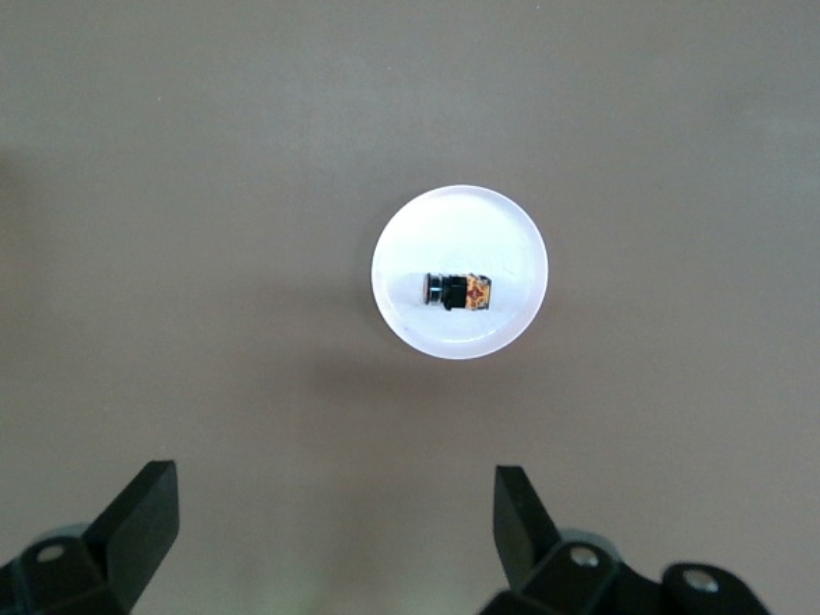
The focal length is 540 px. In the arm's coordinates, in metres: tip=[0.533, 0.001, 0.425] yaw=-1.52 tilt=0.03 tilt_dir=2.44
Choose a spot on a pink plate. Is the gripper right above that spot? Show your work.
Pink plate: at (401, 245)
Where the gripper would land: (371, 283)
Error right in the image ≈ 0.033 m
Error up in the image ≈ 0.038 m
Image right, in the arm's axes = (cos(yaw), sin(yaw)) = (cos(-1.52), sin(-1.52)) = (0.051, -0.999)
Image up, in the arm's axes = (-sin(yaw), cos(yaw)) = (0.999, 0.051)
Move = error right × image right + error up × image up = 0.033 × (0.051, -0.999) + 0.038 × (0.999, 0.051) = (0.040, -0.031) m
Goal = tip + move = (0.533, 0.001) + (0.040, -0.031) = (0.573, -0.030) m
Distance to move = √(0.040² + (-0.031)²) = 0.051 m
Lined up (within 0.02 m)? 0.051 ≥ 0.02, so no
